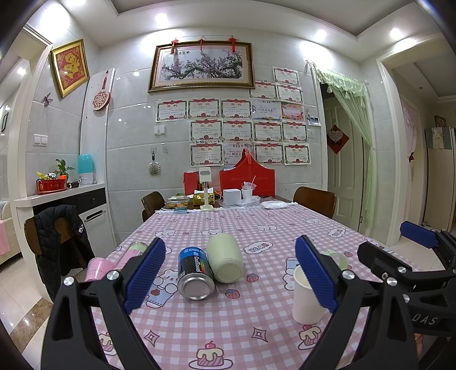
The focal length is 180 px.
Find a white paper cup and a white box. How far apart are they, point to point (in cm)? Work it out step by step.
White paper cup: at (307, 311), depth ≈ 18.5 cm
White box: at (231, 195), depth ≈ 107.4 cm
Offset across the image ≈ 16.6 cm
Depth offset = 107.4 - 18.5 = 88.9 cm
Distance = √(offset across the image² + depth offset²) = √(16.6² + 88.9²) = 90.4 cm
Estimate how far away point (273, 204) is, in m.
0.932
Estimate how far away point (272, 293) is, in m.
0.284
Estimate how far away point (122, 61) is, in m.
1.190
